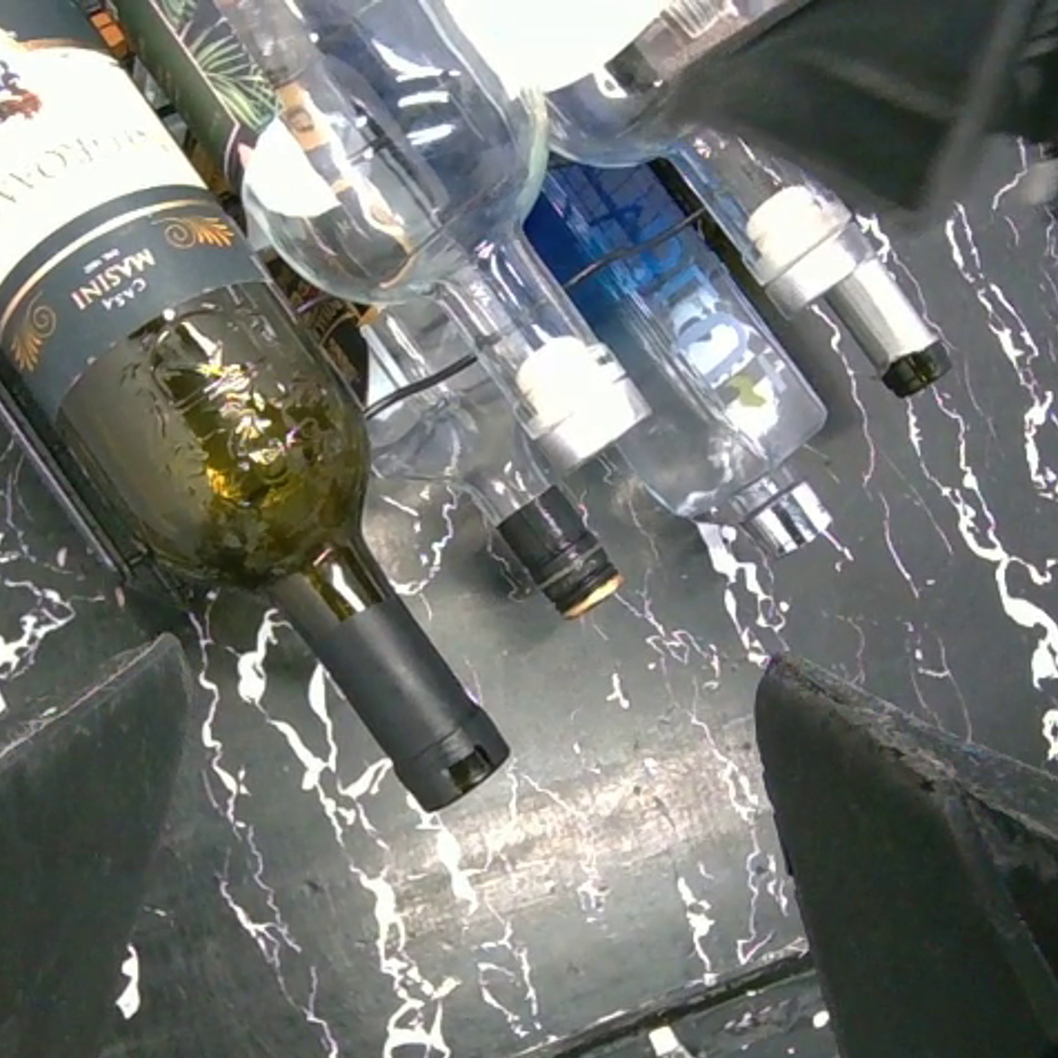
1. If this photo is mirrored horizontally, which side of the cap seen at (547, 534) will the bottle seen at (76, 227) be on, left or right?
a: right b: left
a
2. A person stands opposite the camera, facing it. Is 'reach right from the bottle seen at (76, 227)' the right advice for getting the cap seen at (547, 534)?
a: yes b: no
b
